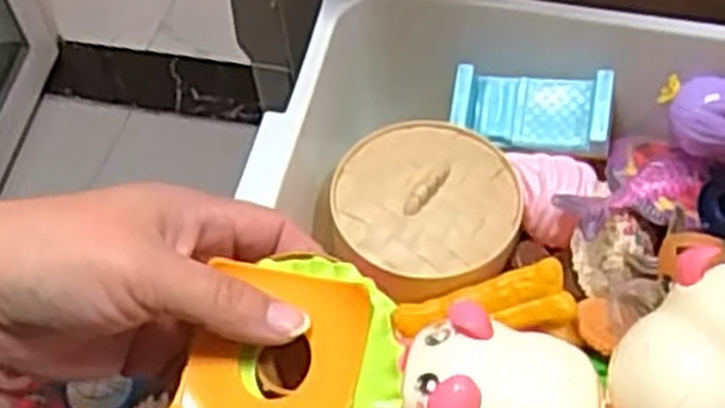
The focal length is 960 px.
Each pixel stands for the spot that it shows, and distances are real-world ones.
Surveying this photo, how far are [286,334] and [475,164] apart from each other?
0.210 metres

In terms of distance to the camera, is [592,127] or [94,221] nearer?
[94,221]

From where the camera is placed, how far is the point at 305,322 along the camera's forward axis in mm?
322

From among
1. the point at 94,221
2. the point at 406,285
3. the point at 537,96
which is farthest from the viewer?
the point at 537,96

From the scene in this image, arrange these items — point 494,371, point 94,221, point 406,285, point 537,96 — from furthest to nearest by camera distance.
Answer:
point 537,96 → point 406,285 → point 494,371 → point 94,221

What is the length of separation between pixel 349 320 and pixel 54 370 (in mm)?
107

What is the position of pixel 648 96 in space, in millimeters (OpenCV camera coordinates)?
(158, -59, 524)

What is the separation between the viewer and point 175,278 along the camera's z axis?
313 millimetres

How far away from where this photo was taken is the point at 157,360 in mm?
356

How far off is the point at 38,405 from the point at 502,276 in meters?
1.169

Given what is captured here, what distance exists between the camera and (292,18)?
25.86 inches

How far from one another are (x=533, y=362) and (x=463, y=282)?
0.068m

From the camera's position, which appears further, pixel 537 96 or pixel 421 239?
pixel 537 96

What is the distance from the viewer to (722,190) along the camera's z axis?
18.71 inches

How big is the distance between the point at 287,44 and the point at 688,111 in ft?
0.960

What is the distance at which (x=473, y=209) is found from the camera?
48.5 centimetres

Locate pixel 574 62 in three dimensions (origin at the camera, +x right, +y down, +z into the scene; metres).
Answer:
(0.116, -0.077, 0.525)

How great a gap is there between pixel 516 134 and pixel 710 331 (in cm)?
18.0

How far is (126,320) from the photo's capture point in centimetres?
31.2

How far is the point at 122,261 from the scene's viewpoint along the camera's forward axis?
12.19 inches

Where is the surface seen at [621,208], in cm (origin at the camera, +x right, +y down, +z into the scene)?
(13.6, 0.2, 49.5)

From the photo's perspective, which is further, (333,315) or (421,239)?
(421,239)

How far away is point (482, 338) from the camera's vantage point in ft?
1.358
